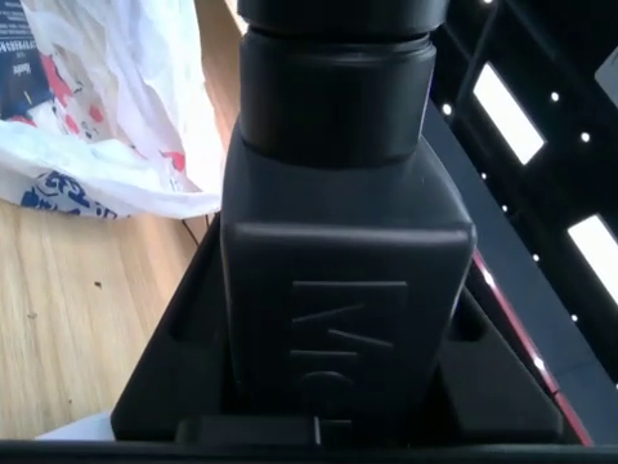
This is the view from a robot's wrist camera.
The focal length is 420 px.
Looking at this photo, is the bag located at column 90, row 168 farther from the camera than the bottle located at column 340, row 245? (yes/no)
yes
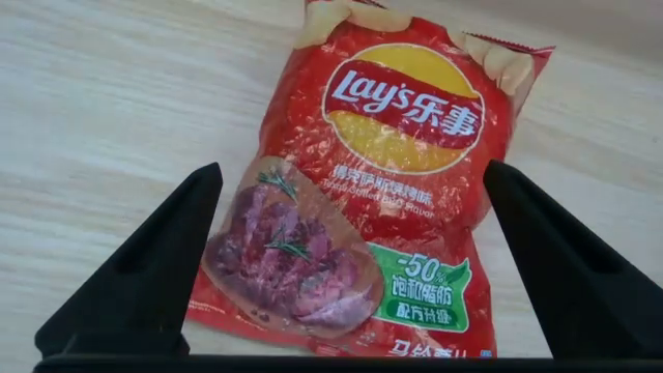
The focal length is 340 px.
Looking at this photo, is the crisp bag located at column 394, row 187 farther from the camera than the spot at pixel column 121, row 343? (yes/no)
yes
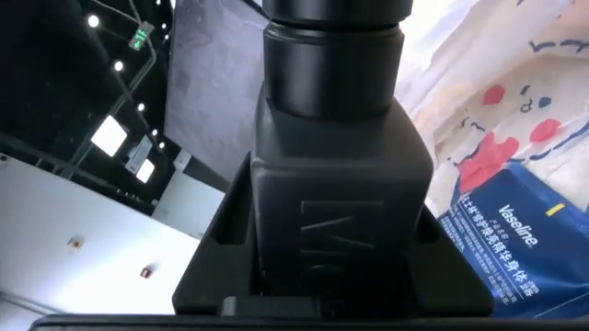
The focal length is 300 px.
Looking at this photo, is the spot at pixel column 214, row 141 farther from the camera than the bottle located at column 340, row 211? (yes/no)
yes
